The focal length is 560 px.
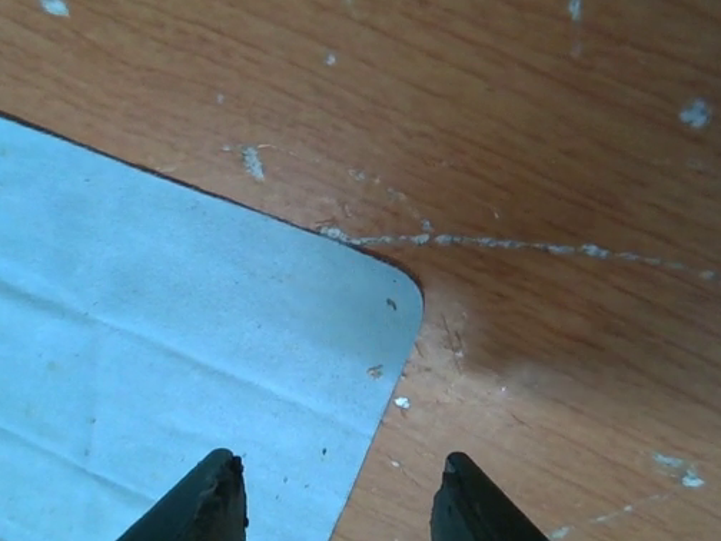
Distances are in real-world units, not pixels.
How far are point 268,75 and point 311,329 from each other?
51mm

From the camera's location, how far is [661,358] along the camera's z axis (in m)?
0.103

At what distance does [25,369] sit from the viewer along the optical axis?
0.465 feet

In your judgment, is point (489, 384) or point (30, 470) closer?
point (489, 384)

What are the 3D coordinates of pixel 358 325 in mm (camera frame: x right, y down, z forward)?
(-1, 11, 114)

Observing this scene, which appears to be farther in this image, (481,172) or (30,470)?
(30,470)

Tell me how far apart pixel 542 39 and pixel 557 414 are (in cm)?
6.9

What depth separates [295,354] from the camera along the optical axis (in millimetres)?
120

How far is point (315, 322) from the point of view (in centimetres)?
11.6

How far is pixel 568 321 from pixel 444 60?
0.051 meters

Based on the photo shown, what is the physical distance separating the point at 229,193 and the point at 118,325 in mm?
46

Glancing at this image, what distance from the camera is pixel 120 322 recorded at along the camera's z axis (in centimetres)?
12.8

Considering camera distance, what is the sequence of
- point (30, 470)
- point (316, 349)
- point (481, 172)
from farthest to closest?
point (30, 470), point (316, 349), point (481, 172)

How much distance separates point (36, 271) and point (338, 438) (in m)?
0.081

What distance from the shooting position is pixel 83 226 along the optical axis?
121 mm

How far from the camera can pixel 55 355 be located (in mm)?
137

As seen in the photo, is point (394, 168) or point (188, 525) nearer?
point (188, 525)

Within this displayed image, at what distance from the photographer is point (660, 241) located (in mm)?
96

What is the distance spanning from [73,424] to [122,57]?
0.316 feet

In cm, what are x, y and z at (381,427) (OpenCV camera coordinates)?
(0.4, 3.4, 12.3)

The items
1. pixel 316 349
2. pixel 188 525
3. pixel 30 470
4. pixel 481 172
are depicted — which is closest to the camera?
pixel 188 525

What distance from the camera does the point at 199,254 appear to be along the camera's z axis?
0.116 m

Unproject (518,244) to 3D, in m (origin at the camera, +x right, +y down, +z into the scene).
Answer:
(0.028, -0.005, 0.101)
